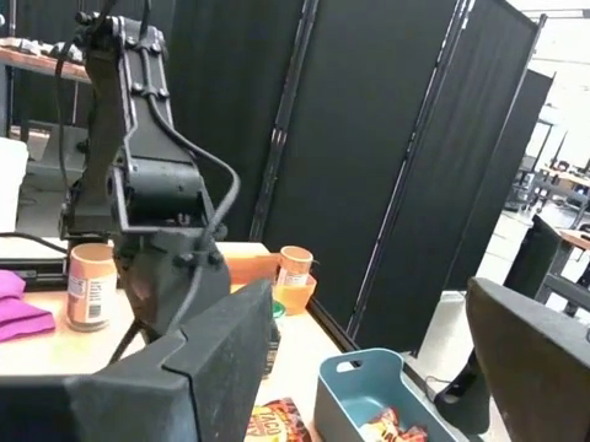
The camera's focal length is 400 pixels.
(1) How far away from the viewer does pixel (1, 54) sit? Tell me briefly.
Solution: Somewhere near 2.20 metres.
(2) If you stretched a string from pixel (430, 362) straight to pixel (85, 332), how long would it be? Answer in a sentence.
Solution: It comes to 2.02 metres.
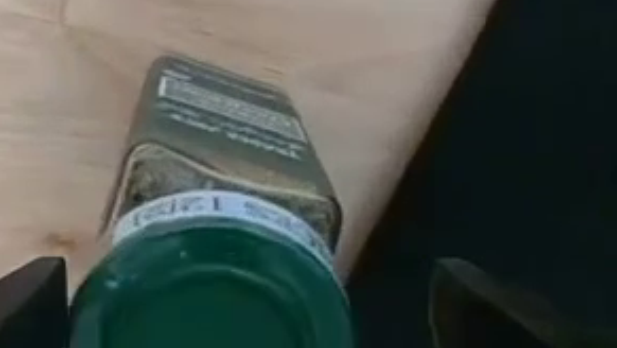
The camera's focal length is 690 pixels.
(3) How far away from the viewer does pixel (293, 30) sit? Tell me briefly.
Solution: Somewhere near 0.19 metres.
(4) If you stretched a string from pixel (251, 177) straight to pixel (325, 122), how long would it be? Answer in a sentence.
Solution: It comes to 0.09 metres.
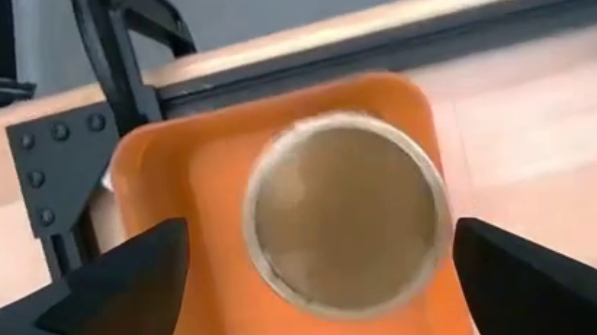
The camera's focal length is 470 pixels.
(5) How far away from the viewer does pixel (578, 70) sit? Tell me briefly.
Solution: Somewhere near 0.23 metres.
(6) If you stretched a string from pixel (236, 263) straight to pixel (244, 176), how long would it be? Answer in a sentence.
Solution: It comes to 0.05 metres.
